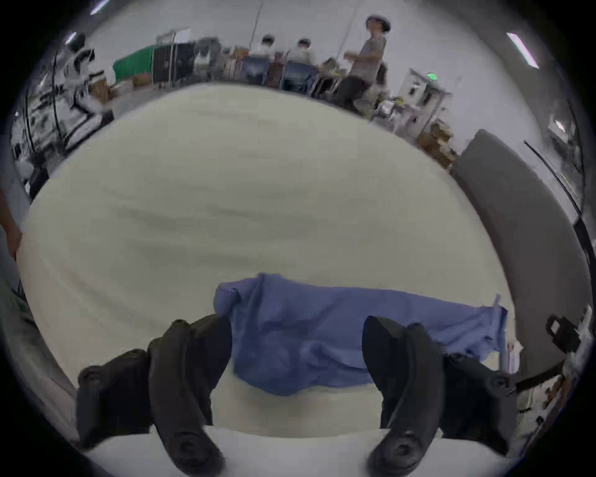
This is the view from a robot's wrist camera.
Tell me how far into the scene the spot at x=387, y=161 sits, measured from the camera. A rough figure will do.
21in
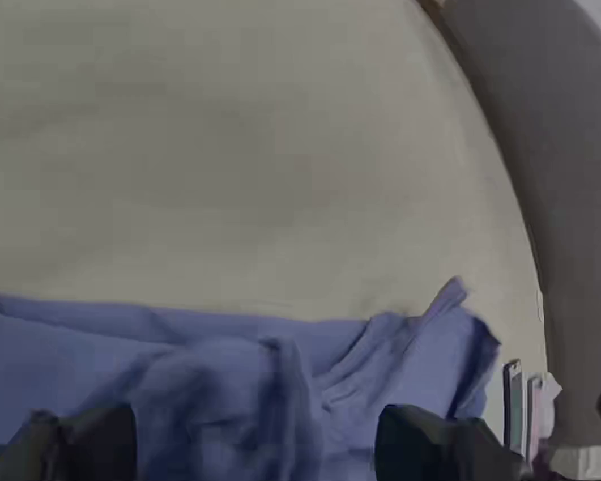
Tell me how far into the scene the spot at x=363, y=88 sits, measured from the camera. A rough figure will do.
14in
